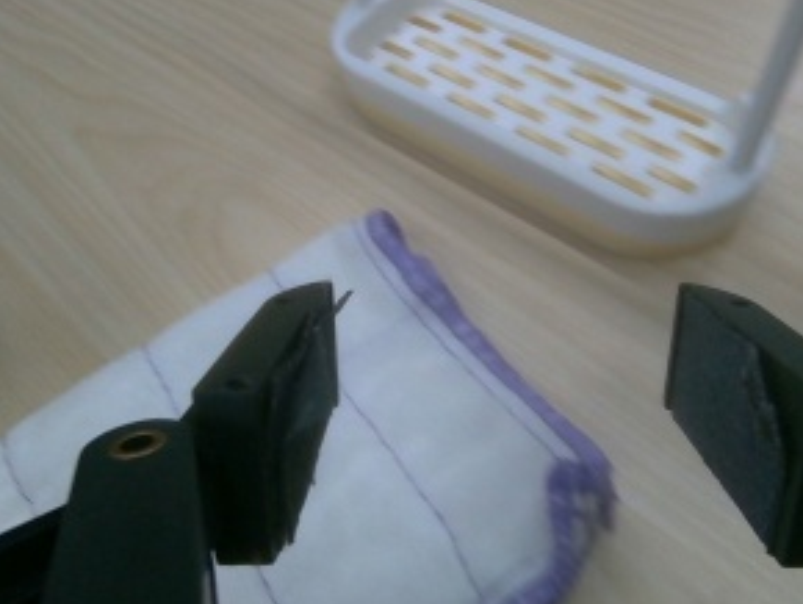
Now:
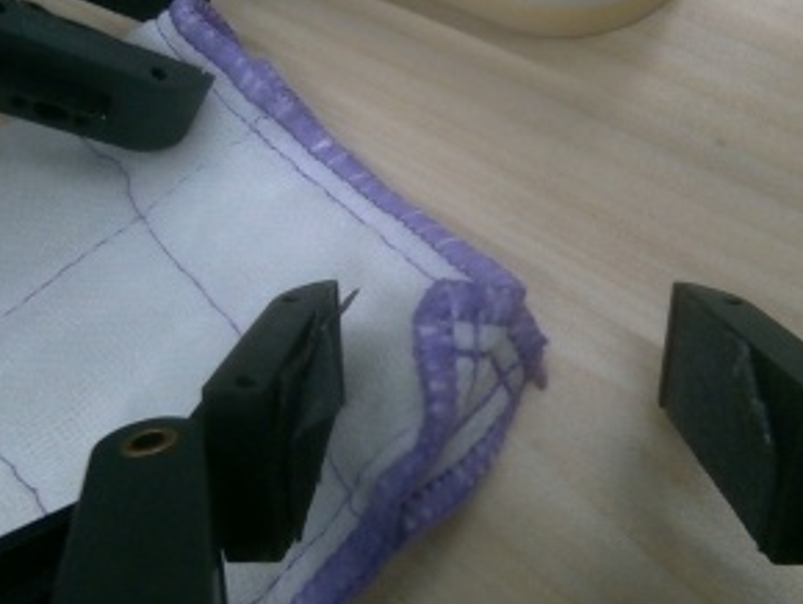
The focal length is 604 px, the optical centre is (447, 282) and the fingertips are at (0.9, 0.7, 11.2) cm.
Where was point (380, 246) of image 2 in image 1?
[507, 416]
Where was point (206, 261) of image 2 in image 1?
[380, 412]
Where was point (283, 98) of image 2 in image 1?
[439, 293]
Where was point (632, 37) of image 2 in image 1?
[694, 264]
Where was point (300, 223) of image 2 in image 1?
[448, 390]
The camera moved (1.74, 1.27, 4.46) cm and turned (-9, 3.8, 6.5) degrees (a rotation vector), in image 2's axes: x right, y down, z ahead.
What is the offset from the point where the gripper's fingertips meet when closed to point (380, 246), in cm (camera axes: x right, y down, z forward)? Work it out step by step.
In image 1: (507, 416)
Lens distortion: small
Corrected for the turn = (507, 416) rotated by (9, -3.8, -6.5) degrees = (475, 314)
Shift in x = 475 - 380 = 95 px
Pixels from centre = 475 - 447 = 28 px
Depth = (focal length · move right - pixels from centre · move ahead) / shift = (604 · 1.74 - 28 · 4.46) / 95 = (1050.96 - 124.88) / 95 = 926.08 / 95 = 9.7 cm
Right of the camera = (x - centre x) · depth / focal length = (380 - 447) · 9.7 / 604 = -1.1 cm
Down from the camera = (y - centre y) · depth / focal length = (246 - 282) · 9.7 / 604 = -0.6 cm
From the fingertips = (right, down, depth) - fingertips = (-1.1, -0.6, 9.7) - (0.9, 0.7, 11.2) = (-2.0, -1.3, -1.5) cm
Is that point where the fingertips would close? maybe
